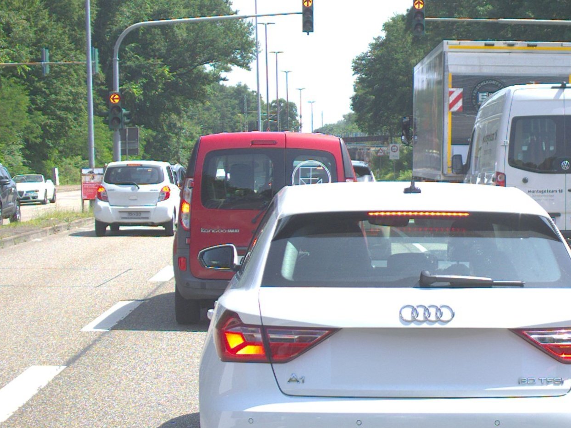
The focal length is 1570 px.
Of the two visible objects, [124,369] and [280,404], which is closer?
[280,404]

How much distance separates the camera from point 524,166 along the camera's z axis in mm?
21919

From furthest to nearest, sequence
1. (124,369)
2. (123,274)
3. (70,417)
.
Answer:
(123,274)
(124,369)
(70,417)

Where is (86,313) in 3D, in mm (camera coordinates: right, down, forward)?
(-1964, 980, 15595)

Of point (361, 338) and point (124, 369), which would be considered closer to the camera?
point (361, 338)

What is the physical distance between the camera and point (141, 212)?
31.5 metres

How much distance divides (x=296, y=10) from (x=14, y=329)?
3540 centimetres

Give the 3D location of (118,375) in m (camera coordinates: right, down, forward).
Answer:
(-1.17, 1.13, 11.09)

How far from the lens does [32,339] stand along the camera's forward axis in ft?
43.8

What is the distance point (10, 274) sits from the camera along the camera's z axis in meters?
20.8

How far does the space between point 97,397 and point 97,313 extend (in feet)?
18.5

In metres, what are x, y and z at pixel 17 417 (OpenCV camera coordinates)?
(-1.58, 1.19, 9.29)

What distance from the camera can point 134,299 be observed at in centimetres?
1716

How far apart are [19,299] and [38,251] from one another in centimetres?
847

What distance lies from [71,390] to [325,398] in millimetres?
4871

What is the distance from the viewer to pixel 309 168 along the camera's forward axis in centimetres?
1393

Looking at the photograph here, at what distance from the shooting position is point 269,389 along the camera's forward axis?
5774mm

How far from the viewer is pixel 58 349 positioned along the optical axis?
12.6 m

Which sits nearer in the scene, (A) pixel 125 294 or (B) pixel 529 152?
(A) pixel 125 294

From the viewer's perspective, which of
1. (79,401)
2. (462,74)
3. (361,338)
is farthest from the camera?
(462,74)

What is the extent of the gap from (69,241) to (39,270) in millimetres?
7248

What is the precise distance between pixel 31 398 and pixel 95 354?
86.8 inches

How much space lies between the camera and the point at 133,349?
1262 cm
